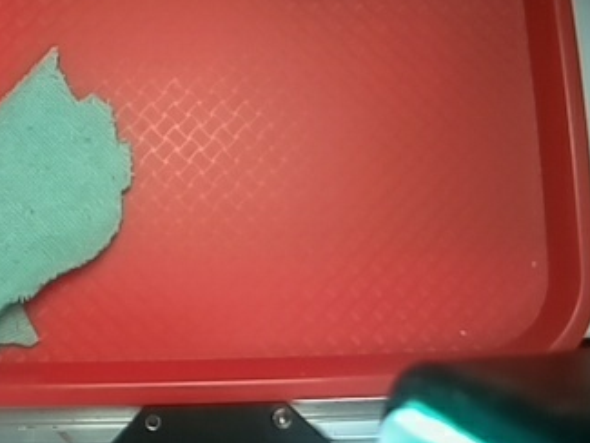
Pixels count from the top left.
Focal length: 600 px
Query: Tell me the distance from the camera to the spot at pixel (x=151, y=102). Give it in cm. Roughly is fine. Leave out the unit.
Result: 30
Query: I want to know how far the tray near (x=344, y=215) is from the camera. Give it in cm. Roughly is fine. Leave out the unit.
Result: 31
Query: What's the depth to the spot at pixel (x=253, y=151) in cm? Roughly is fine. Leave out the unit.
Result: 30
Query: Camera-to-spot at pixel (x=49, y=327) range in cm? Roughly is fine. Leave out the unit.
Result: 27
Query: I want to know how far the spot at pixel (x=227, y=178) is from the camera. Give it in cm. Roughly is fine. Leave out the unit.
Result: 30
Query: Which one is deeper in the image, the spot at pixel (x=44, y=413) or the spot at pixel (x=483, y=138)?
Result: spot at pixel (x=483, y=138)
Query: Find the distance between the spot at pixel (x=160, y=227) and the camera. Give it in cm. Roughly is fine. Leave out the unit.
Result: 29
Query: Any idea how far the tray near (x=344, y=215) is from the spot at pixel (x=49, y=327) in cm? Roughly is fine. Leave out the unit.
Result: 16
